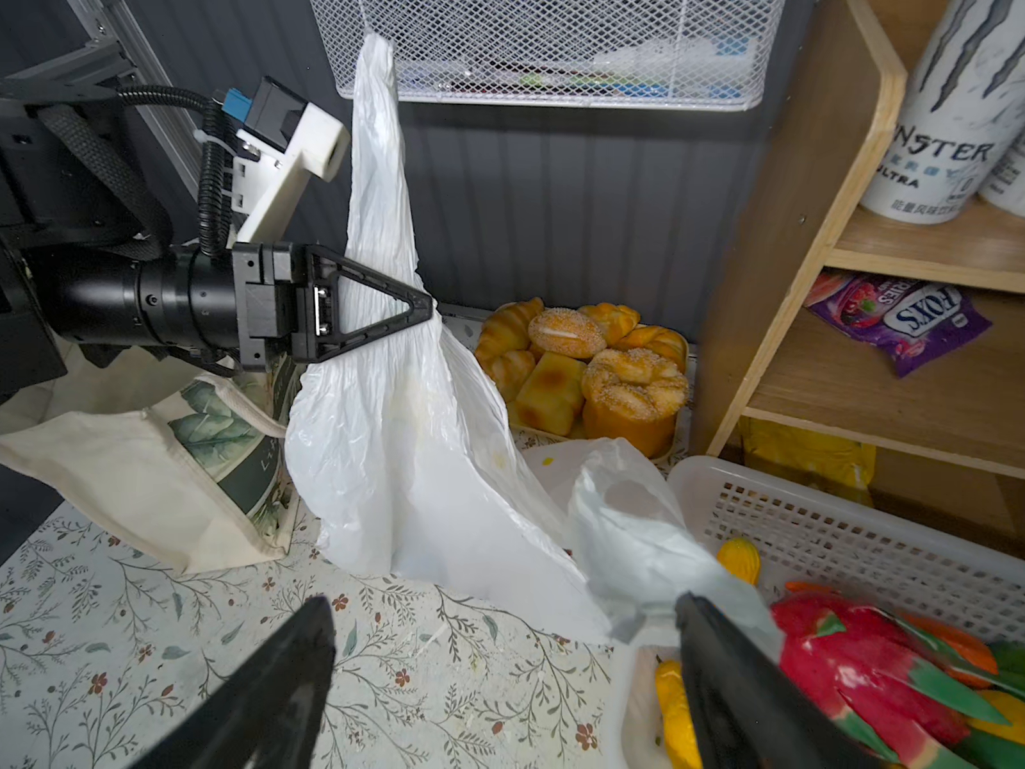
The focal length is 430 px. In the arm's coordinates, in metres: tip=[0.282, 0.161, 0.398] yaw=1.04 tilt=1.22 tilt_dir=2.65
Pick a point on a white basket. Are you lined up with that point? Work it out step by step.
White basket: at (653, 54)
Spot straight below the gripper: (551, 757)
Gap right in the image ~ 0.115 m
Gap up in the image ~ 0.359 m
Image right, in the arm's axes = (cos(yaw), sin(yaw)) = (cos(1.04), sin(1.04)) = (0.506, 0.862)
Image up, in the arm's axes = (-sin(yaw), cos(yaw)) = (-0.862, 0.506)
Move = gap right * image right + gap up * image up = 0.115 * (0.506, 0.862) + 0.359 * (-0.862, 0.506) = (-0.251, 0.281) m
Goal = tip + move = (0.282, 0.161) + (-0.251, 0.281) = (0.031, 0.442) m
Length of the move = sqrt((-0.251)**2 + 0.281**2) = 0.377 m
Lined up (within 0.02 m)? 0.377 >= 0.02, so no
